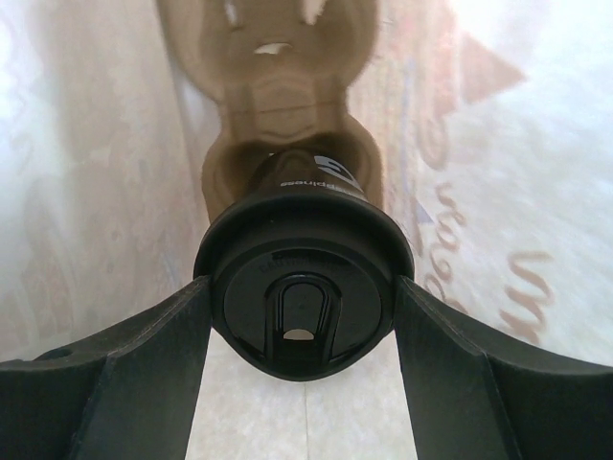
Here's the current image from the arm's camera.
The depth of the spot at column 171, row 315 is 101 millimeters.
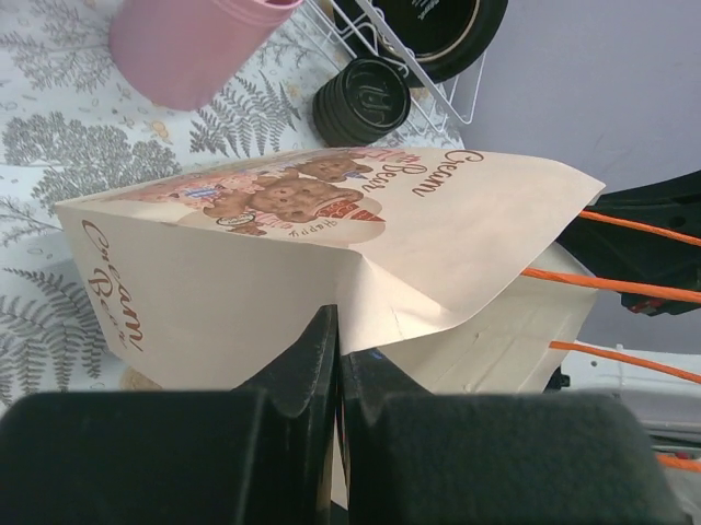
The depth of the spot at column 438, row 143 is 714 millimeters.
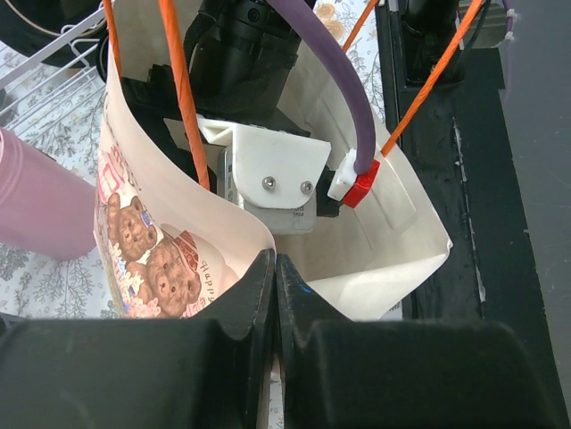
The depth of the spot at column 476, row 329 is 33 millimeters.
